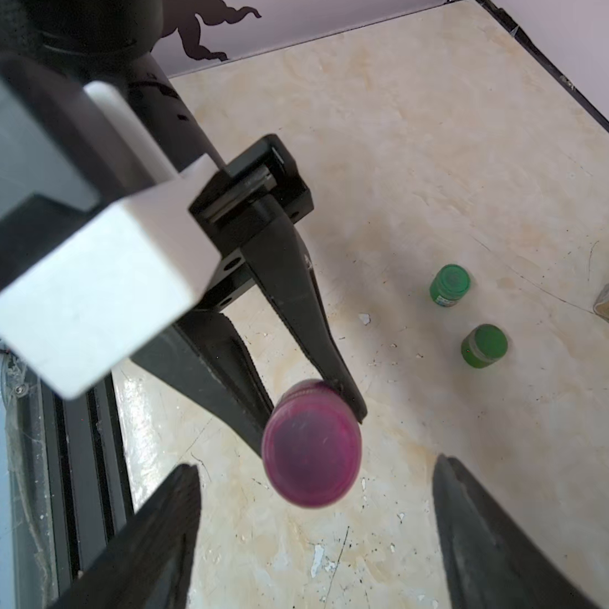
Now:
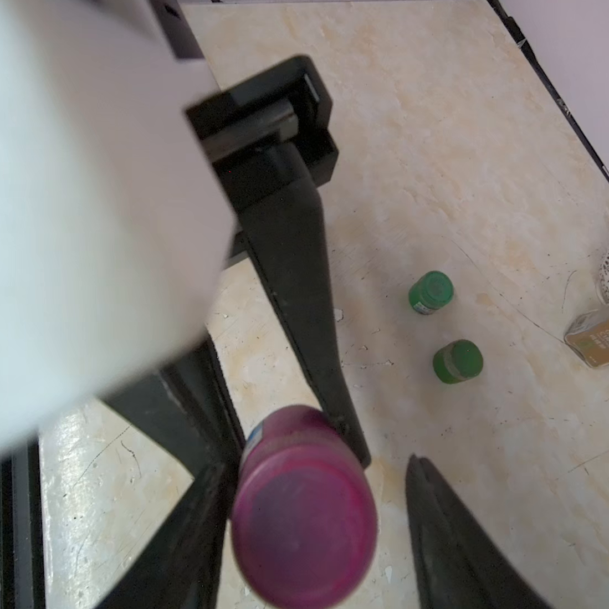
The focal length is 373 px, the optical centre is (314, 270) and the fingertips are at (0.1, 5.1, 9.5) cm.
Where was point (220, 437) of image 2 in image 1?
[254, 407]
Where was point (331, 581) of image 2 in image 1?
[332, 485]
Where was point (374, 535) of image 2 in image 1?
[360, 456]
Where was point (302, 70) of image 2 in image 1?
[270, 145]
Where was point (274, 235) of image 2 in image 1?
[265, 259]
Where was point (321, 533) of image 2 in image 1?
[322, 452]
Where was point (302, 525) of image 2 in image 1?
[308, 448]
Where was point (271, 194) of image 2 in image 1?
[261, 230]
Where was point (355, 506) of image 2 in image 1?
[343, 432]
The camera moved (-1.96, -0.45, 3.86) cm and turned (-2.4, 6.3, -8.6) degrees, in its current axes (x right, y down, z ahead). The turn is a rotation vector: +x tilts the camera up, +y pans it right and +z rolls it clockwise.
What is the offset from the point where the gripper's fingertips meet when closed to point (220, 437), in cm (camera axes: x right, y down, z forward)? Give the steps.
Same point in image 1: (254, 407)
Lens distortion: small
Without the rotation = (254, 407) rotated by (2.4, -6.3, 8.6) degrees = (193, 379)
Shift in y = 379 − 437 = -58 px
Pixels from centre = 379 − 270 = 109 px
Depth = (focal length × move down − pixels from centre × move ahead) ÷ shift = (373 × (-0.45) − 109 × 3.86) ÷ (-58) = (-167.85 − 420.74) ÷ (-58) = -588.59 ÷ (-58) = 10.1 cm
Right of the camera ≈ -2.6 cm
Down from the camera ≈ 4.3 cm
Offset = (right, down, depth) − fingertips = (-2.6, 4.3, 10.1) − (0.1, 5.1, 9.5) = (-2.7, -0.8, 0.6) cm
Between the fingers? maybe
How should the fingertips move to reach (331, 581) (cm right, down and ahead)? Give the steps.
Same point in image 1: (332, 485)
Lens distortion: small
Without the rotation = (332, 485) rotated by (2.4, -6.3, 8.6) degrees = (260, 463)
Shift in y = 463 − 581 = -118 px
Pixels from centre = 463 − 270 = 193 px
Depth = (focal length × move down − pixels from centre × move ahead) ÷ shift = (373 × (-0.45) − 193 × 3.86) ÷ (-118) = (-167.85 − 744.98) ÷ (-118) = -912.83 ÷ (-118) = 7.7 cm
Right of the camera ≈ 0.4 cm
Down from the camera ≈ 6.0 cm
Offset = (right, down, depth) − fingertips = (0.4, 6.0, 7.7) − (0.1, 5.1, 9.5) = (0.3, 0.9, -1.8) cm
Between the fingers? yes
